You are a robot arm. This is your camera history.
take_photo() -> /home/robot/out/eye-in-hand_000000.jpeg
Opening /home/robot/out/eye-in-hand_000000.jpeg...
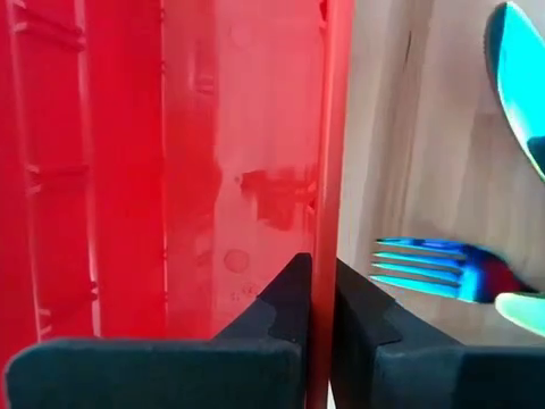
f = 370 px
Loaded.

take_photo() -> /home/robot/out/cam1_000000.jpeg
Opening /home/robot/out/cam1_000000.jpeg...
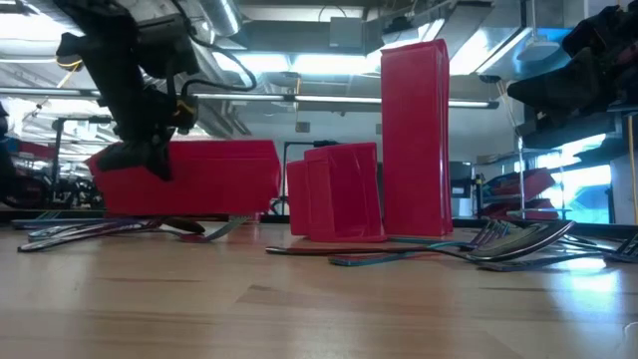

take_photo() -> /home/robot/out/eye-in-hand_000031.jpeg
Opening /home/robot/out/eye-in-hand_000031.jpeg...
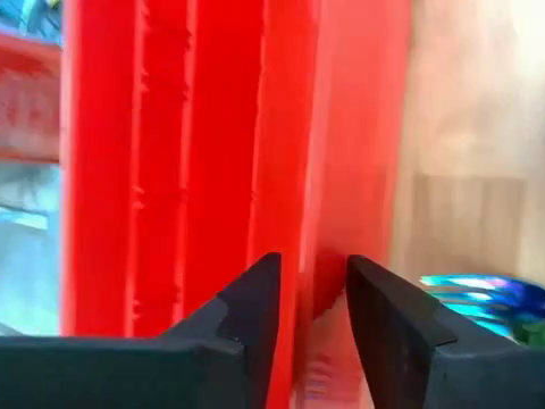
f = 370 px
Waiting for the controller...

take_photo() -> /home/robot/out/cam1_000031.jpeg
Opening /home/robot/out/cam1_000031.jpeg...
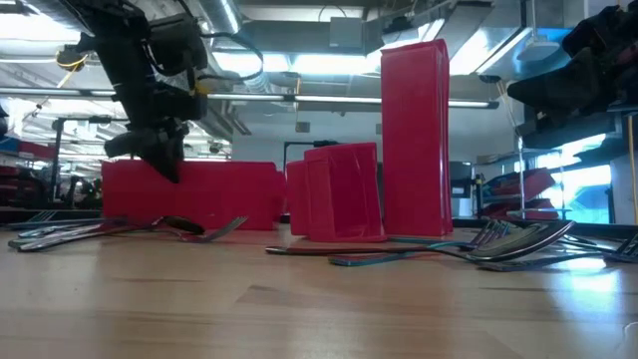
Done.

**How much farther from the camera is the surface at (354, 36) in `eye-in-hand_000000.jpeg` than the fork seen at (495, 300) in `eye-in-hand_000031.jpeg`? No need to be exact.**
32 millimetres

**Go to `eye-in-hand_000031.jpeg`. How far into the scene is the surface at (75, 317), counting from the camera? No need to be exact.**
132 millimetres

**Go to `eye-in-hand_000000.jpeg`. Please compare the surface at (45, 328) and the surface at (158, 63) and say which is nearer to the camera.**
the surface at (45, 328)

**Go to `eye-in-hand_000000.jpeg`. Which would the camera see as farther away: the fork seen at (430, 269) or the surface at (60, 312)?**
the fork seen at (430, 269)

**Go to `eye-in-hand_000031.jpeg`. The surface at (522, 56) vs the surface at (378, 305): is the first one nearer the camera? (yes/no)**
no

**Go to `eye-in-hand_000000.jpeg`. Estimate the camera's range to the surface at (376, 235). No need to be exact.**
180 millimetres

